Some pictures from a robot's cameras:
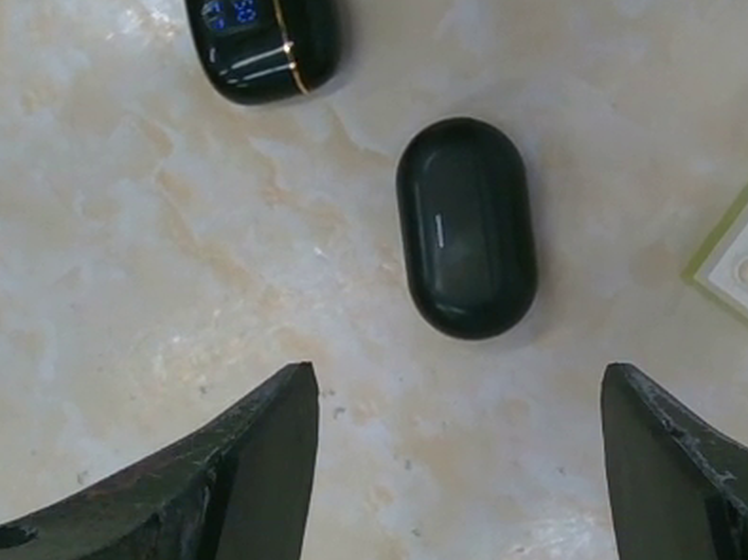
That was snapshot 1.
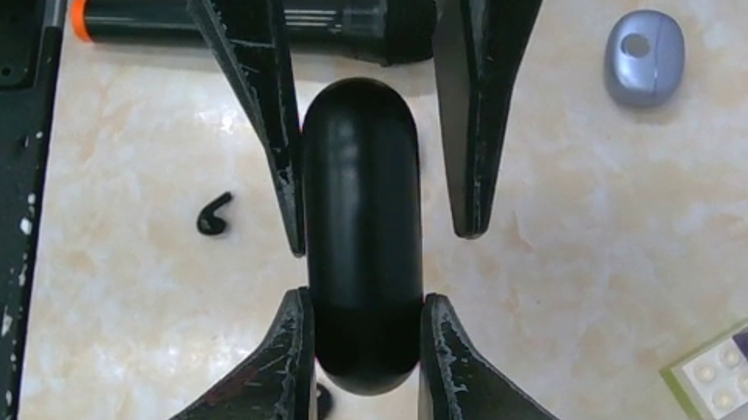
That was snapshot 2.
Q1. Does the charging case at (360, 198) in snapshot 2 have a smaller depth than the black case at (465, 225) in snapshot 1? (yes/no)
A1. Yes.

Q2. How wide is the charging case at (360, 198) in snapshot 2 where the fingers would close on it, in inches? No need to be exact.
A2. 1 in.

